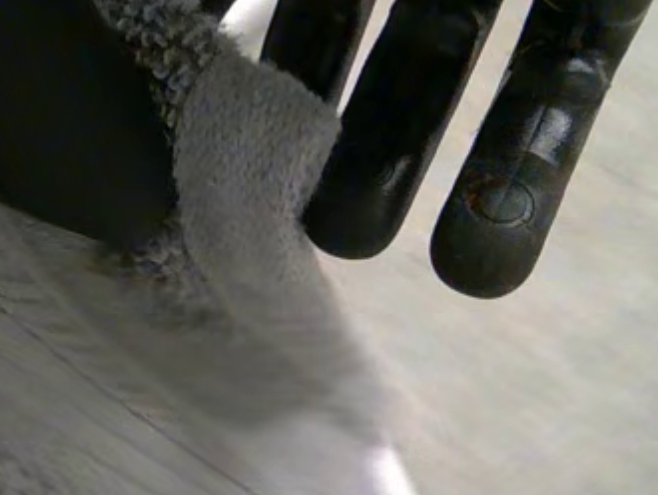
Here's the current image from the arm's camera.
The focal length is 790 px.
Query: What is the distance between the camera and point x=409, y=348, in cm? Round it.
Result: Maybe 66 cm.
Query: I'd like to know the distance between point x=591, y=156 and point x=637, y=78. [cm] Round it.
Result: Straight line: 7 cm.
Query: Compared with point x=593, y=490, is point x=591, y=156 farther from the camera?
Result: yes
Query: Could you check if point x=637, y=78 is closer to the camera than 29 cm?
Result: no
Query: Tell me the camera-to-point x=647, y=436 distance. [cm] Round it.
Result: About 56 cm from the camera.
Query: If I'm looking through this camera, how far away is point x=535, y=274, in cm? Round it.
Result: Somewhere near 63 cm.
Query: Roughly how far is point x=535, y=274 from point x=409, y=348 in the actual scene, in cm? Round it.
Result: It's about 11 cm.
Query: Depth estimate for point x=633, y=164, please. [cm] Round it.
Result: Somewhere near 63 cm.
